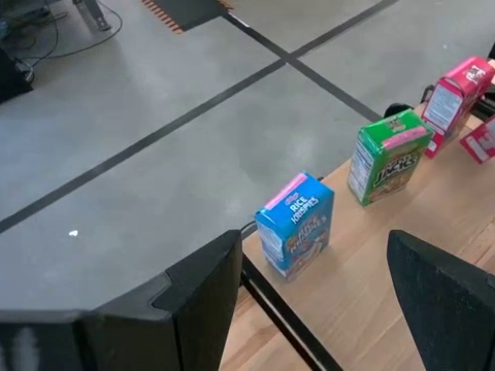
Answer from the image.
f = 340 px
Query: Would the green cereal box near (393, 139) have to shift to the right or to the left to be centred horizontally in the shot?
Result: left
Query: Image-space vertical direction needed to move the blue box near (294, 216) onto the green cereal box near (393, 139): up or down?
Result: up
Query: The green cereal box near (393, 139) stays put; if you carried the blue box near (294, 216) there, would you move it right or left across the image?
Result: right
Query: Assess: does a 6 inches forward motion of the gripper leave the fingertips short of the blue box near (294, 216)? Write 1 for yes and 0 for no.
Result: 1
